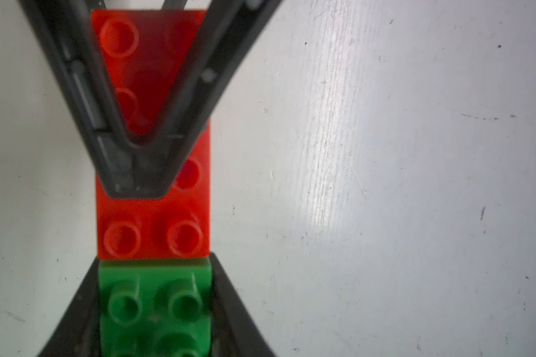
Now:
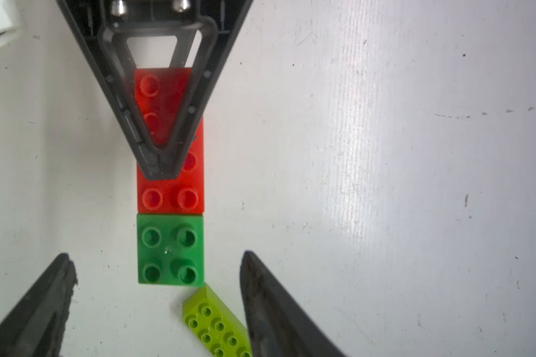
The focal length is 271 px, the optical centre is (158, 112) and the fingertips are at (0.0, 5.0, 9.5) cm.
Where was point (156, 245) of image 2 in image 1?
[132, 320]
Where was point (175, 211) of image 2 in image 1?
[163, 257]
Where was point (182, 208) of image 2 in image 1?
[174, 253]
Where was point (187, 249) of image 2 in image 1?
[186, 325]
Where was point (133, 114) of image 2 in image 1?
[91, 72]
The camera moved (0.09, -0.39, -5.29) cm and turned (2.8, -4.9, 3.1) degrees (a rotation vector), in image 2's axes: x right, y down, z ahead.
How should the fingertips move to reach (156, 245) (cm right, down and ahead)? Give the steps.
Match in image 1: (132, 320)
Lens distortion: small
Corrected for the turn = (132, 320) rotated by (-2.8, 4.9, -3.1) degrees = (167, 342)
Shift in y = 342 - 245 = 97 px
Pixels from centre = 342 - 112 = 230 px
Depth = (focal length * move down - pixels from centre * move ahead) / shift = (271 * (-0.39) - 230 * (-5.29)) / 97 = (-105.69 - (-1216.7)) / 97 = 1111.01 / 97 = 11.5 cm
Right of the camera: about -0.1 cm
Down from the camera: about 5.2 cm
Offset = (right, down, depth) - fingertips = (-0.1, 5.2, 11.5) - (0.0, 5.0, 9.5) = (-0.1, 0.2, 2.0) cm
Between the fingers? no
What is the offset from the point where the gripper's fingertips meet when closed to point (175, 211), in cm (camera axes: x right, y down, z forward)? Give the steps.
Match in image 1: (163, 257)
Lens distortion: small
Corrected for the turn = (163, 257) rotated by (-2.8, 4.9, -3.1) degrees = (195, 274)
Shift in y = 274 - 211 = 63 px
Pixels from centre = 274 - 112 = 162 px
Depth = (focal length * move down - pixels from centre * move ahead) / shift = (271 * (-0.39) - 162 * (-5.29)) / 63 = (-105.69 - (-856.98)) / 63 = 751.29 / 63 = 11.9 cm
Right of the camera: about 0.8 cm
Down from the camera: about 4.1 cm
Offset = (right, down, depth) - fingertips = (0.8, 4.1, 11.9) - (0.0, 5.0, 9.5) = (0.8, -0.9, 2.4) cm
Between the fingers? no
